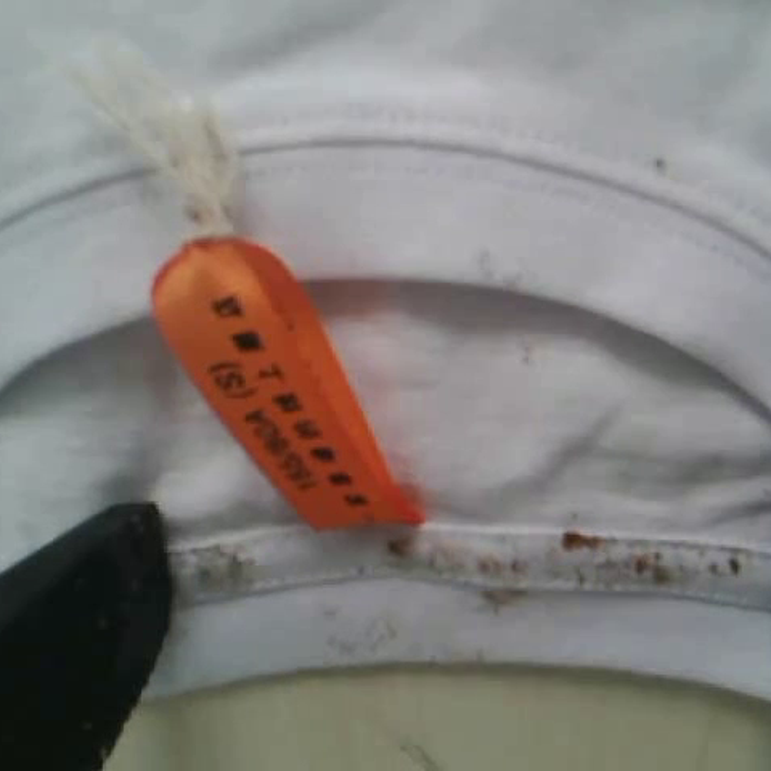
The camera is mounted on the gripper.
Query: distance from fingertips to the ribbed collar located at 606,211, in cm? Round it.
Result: 5 cm
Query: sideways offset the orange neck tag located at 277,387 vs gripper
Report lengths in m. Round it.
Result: left 0.03 m
